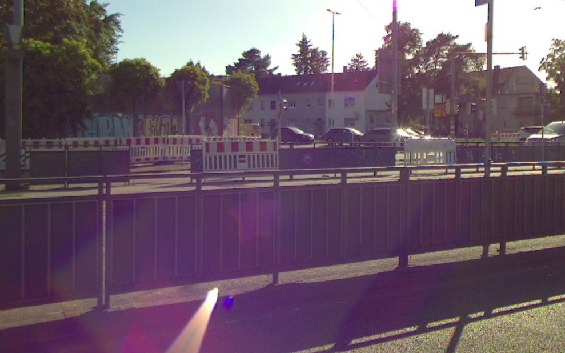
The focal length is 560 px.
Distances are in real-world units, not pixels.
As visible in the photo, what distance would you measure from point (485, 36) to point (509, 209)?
6.33ft

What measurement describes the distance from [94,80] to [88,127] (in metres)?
5.32

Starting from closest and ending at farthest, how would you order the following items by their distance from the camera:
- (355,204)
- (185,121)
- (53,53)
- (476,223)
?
(355,204) < (476,223) < (53,53) < (185,121)

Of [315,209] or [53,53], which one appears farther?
[53,53]

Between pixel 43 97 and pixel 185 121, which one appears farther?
pixel 185 121

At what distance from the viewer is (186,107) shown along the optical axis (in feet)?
85.9

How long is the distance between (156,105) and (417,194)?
2082cm

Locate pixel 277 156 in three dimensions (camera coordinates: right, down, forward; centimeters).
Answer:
(-10, -54, 1550)

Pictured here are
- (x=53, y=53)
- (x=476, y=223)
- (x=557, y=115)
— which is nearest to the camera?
(x=476, y=223)

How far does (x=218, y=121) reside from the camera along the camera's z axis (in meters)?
28.9

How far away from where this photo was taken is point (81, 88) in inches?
892

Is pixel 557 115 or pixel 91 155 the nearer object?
pixel 91 155

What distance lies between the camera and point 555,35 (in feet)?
238

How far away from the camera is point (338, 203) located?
5298 mm

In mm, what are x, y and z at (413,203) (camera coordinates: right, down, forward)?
(1369, 268, 5802)

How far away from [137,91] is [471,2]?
1912cm

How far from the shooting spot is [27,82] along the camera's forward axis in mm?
21030

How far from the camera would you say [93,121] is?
2313cm

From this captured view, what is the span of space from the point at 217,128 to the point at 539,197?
23.5m

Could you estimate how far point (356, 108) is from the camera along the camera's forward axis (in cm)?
7862

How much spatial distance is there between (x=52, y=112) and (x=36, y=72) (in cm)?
155

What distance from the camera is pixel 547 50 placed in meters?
74.7

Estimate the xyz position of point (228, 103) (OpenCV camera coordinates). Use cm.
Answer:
(-288, -383, 3075)
